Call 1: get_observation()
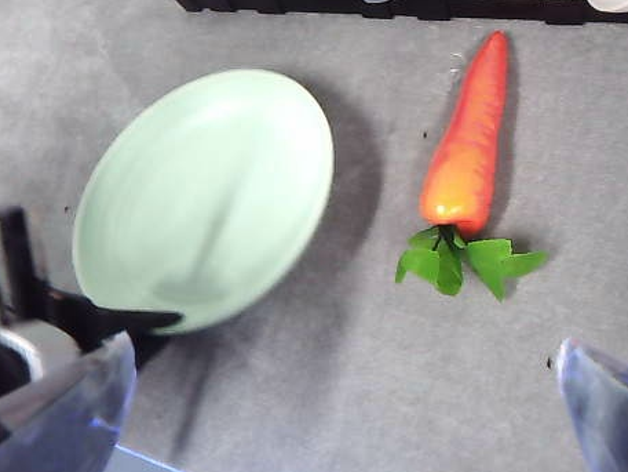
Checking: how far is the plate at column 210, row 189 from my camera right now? Roughly 17.8 inches.
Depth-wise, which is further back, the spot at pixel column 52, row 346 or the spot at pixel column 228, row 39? The spot at pixel column 228, row 39.
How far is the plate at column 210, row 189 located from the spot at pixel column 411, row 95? Roughly 6.2 inches.
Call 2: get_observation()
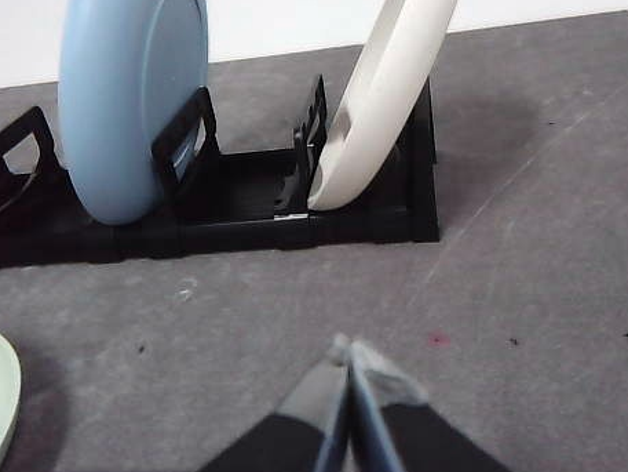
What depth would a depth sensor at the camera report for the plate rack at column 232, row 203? Roughly 17.7 inches.
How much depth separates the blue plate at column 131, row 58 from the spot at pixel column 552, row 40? Roughly 11.7 inches.
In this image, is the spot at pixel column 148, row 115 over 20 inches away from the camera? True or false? False.
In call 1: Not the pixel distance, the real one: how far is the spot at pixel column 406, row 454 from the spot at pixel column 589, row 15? Roughly 11.4 inches.
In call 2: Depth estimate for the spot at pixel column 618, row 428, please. Roughly 9.6 inches.
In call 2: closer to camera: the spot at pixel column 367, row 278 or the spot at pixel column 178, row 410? The spot at pixel column 178, row 410.
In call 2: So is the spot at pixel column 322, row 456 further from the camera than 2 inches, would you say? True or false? True.
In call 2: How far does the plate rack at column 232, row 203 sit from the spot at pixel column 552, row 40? Roughly 15.7 inches.
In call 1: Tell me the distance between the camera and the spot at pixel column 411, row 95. Roughly 16.6 inches.
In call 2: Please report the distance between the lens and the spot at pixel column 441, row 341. Roughly 11.9 inches.
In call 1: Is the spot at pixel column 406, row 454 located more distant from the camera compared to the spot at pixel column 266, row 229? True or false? False.
